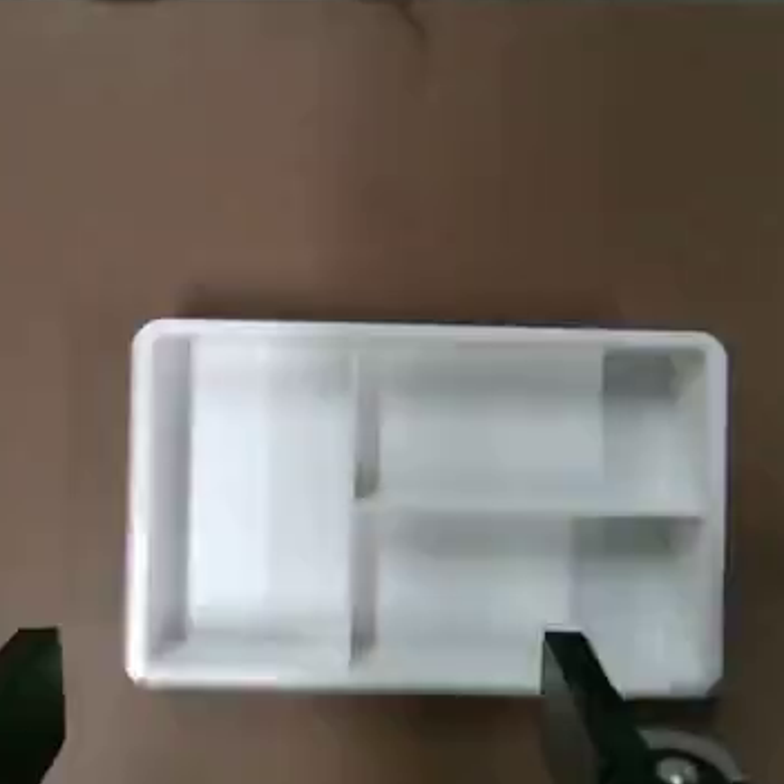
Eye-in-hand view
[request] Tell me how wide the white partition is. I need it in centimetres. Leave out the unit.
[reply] 14.6
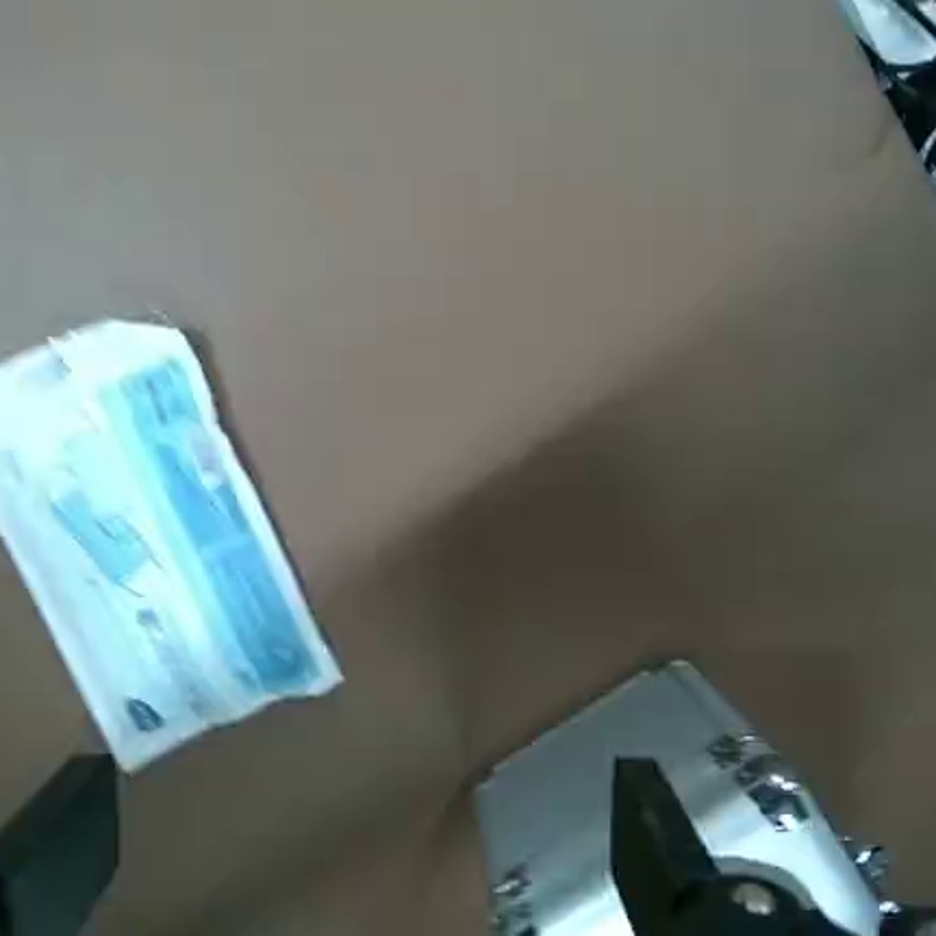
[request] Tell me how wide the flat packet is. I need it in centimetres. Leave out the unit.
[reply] 14.5
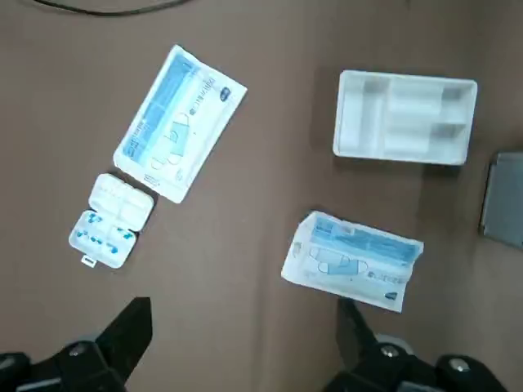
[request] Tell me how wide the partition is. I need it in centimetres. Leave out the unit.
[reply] 14.8
